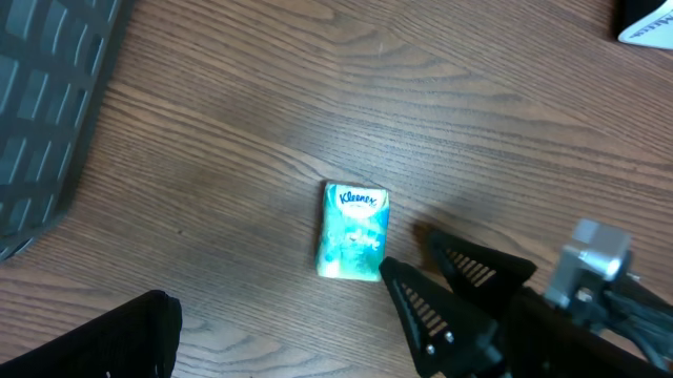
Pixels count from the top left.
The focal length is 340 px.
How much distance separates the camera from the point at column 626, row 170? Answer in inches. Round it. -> 13 inches
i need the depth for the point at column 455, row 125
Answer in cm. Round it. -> 31 centimetres
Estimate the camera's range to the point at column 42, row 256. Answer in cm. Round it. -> 27 centimetres
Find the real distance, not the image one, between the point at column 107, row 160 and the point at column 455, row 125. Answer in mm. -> 293 millimetres
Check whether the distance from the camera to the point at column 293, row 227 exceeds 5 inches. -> yep
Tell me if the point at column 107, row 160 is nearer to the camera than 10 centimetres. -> nope
